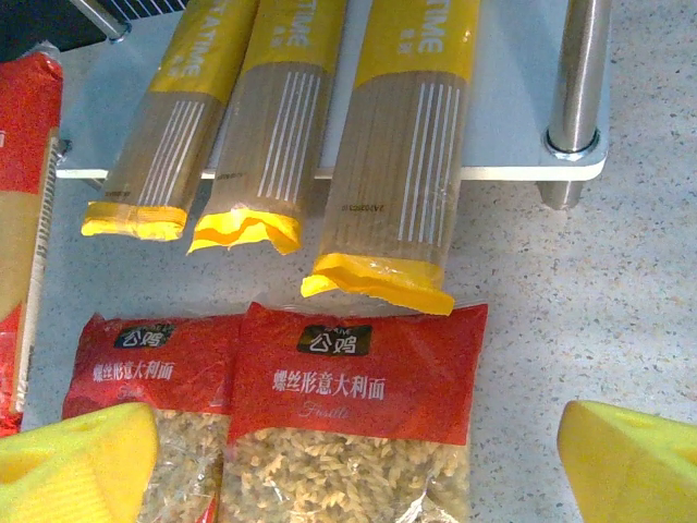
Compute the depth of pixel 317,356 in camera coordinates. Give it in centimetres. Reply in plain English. Looking through the camera, pixel 317,356 is about 27.8cm away.
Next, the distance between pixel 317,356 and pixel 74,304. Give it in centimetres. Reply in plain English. The segment joining pixel 317,356 and pixel 74,304 has a length of 30.6cm.
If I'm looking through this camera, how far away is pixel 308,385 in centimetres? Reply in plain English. In this image, the depth of pixel 308,385 is roughly 27.0cm.
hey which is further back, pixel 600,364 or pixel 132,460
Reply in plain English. Between pixel 600,364 and pixel 132,460, the greater distance from the camera belongs to pixel 600,364.
